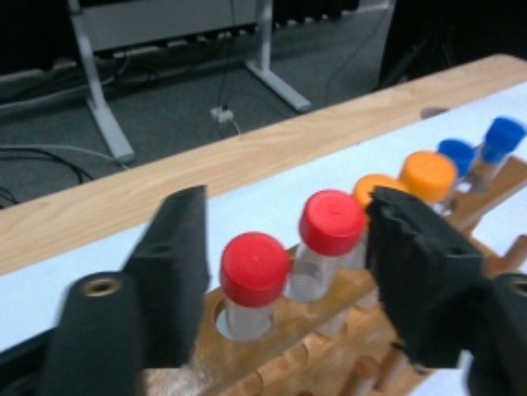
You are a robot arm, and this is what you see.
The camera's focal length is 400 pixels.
Q: With two side-by-side cameras at this spot, which would have the bigger pixel offset between views: the blue cap located at (505, 134) or the red cap located at (256, 258)?
A) the blue cap
B) the red cap
A: B) the red cap
Q: Which way would you flick the blue cap located at (505, 134), left or right from the camera's view, to widen its gap to the red cap located at (256, 258)?
A) right
B) left
A: A) right
Q: Were both items moved onto the same ray from the camera without changing their distances, which would be the occluder, the blue cap located at (505, 134) or the red cap located at (256, 258)?
A) the red cap
B) the blue cap
A: A) the red cap
Q: Starting at the red cap located at (256, 258) and applying the offset to the blue cap located at (505, 134) twice, on which side of the blue cap located at (505, 134) do you land, right or left?
A) right
B) left
A: A) right
